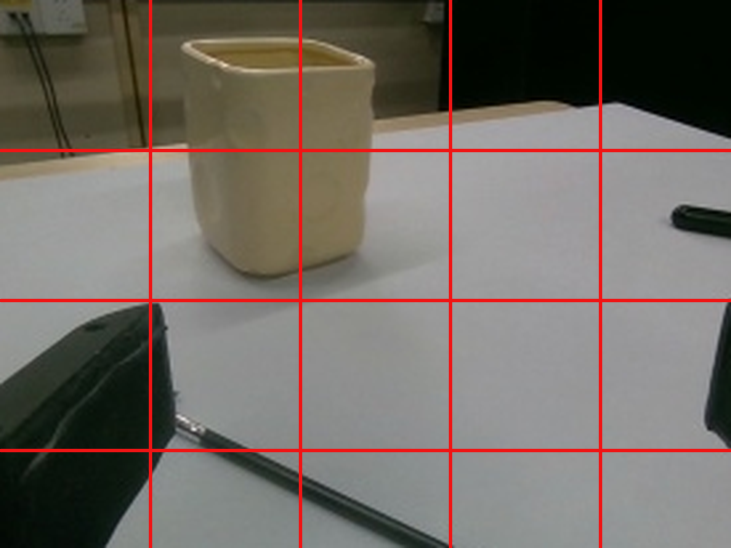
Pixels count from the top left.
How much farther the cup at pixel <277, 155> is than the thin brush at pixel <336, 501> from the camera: 8 cm.
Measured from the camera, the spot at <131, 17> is 138 cm away.
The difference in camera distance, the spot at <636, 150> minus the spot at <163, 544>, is 39 cm.
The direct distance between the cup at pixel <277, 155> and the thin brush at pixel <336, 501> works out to 16 cm.
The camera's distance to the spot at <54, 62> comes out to 131 cm.
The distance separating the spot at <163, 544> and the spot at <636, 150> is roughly 55 cm.
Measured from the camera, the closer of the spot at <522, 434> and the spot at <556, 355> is the spot at <522, 434>.
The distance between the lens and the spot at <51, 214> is 37 cm.
